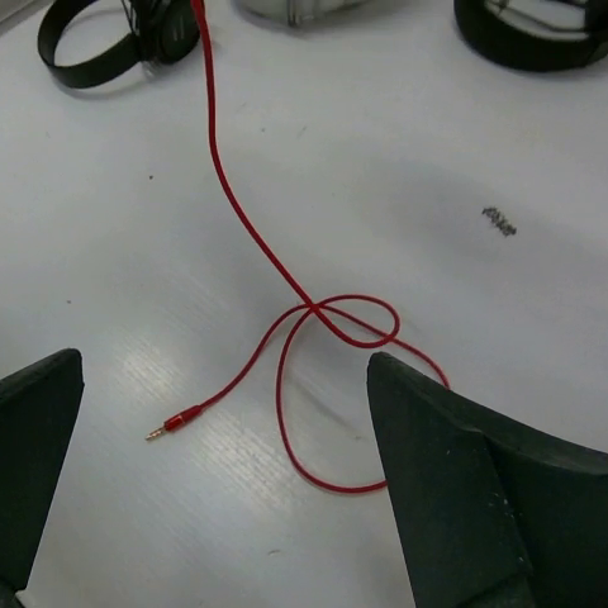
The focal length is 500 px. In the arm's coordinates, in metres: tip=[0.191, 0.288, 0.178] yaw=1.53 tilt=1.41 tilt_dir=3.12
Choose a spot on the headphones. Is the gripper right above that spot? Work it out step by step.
Headphones: at (511, 47)
Where the gripper would land: (270, 477)
Error right in the picture: about 0.217 m
Error up in the picture: about 0.343 m
Picture right, in the arm's axes = (cos(yaw), sin(yaw)) = (cos(1.53), sin(1.53)) = (0.041, 0.999)
Picture up, in the arm's axes = (-sin(yaw), cos(yaw)) = (-0.999, 0.041)
Move = error right * picture right + error up * picture up = 0.217 * (0.041, 0.999) + 0.343 * (-0.999, 0.041) = (-0.334, 0.231) m
New position = tip + move = (0.191, 0.288) + (-0.334, 0.231) = (-0.143, 0.519) m
Distance to move = sqrt((-0.334)^2 + 0.231^2) = 0.406 m
Lined up (within 0.02 m)? 0.406 >= 0.02, so no
